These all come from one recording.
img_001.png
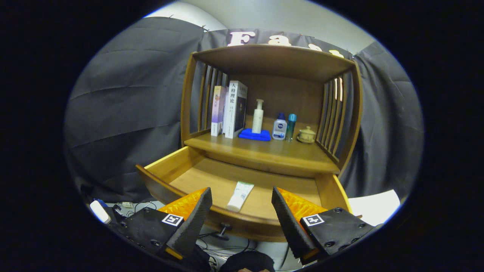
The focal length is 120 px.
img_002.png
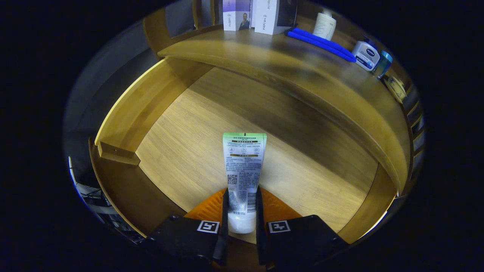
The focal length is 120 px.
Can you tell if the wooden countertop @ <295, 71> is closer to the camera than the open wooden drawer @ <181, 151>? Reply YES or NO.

YES

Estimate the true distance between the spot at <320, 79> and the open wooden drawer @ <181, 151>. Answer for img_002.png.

Looks like 210 millimeters.

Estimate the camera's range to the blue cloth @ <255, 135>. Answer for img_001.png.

About 523 millimeters from the camera.

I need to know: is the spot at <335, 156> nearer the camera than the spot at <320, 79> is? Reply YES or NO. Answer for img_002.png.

NO

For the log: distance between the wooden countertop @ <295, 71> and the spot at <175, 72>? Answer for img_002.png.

Estimated: 196 millimeters.

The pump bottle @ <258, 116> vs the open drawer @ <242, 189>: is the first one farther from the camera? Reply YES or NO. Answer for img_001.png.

YES

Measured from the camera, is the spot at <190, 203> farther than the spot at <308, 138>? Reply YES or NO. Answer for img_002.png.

NO

